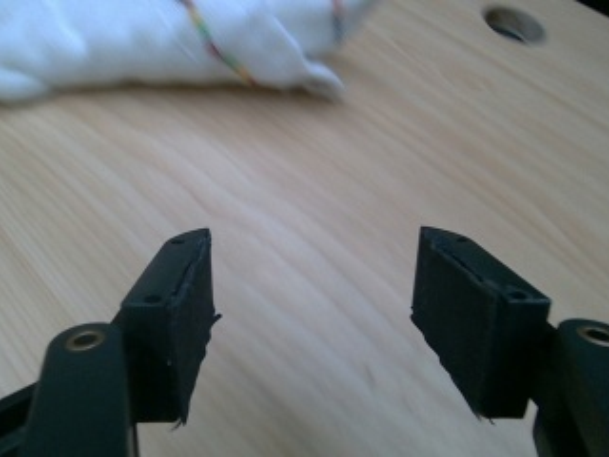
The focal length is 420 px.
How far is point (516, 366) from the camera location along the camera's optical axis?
73 millimetres

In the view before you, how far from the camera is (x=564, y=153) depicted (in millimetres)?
253

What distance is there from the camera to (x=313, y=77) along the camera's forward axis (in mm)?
227

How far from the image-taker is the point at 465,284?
0.080 metres

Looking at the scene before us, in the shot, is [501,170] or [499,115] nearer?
[501,170]

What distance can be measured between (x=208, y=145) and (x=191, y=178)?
2.2 centimetres

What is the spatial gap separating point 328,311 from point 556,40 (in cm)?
29.7

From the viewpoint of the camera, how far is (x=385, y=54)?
0.275 meters

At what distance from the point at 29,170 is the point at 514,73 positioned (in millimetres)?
300

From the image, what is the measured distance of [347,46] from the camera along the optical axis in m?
0.272

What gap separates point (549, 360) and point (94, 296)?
5.81 inches

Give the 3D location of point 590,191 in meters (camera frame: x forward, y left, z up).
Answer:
(0.239, -0.159, 0.021)

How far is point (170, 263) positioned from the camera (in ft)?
0.266

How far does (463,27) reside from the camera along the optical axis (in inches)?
12.25

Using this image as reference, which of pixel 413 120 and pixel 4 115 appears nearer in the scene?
pixel 4 115

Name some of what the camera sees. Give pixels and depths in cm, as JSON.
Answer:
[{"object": "towel", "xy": [113, 44], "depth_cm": 20.0}]

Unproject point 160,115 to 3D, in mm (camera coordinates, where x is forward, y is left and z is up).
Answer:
(210, 75, 59)

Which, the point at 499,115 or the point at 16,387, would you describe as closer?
the point at 16,387
